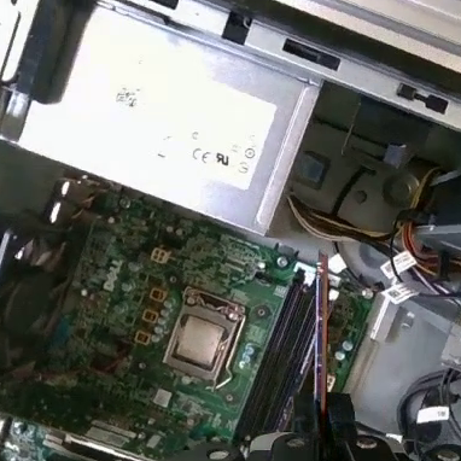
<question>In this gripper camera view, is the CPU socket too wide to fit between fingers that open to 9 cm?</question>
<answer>no</answer>
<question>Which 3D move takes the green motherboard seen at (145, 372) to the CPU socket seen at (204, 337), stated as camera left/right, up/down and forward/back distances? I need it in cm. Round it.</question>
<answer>right 5 cm / up 3 cm / back 1 cm</answer>
